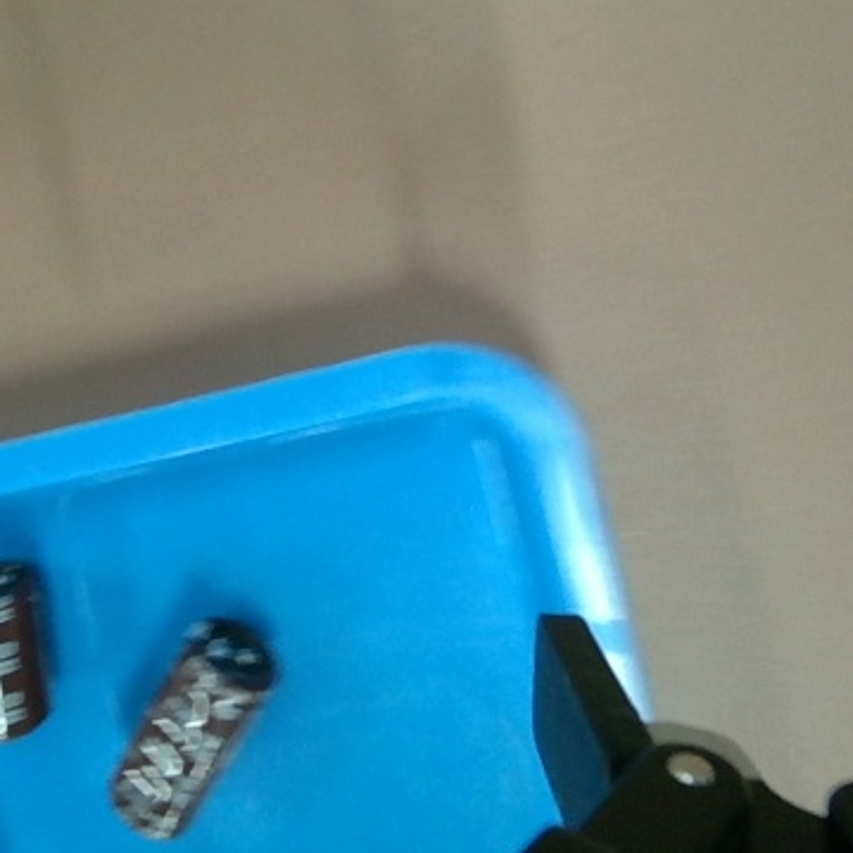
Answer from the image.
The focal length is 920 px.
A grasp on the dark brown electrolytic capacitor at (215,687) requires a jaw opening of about 1 in.
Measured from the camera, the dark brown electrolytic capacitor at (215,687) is 11 in away.
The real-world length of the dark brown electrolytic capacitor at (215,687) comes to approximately 3 in.
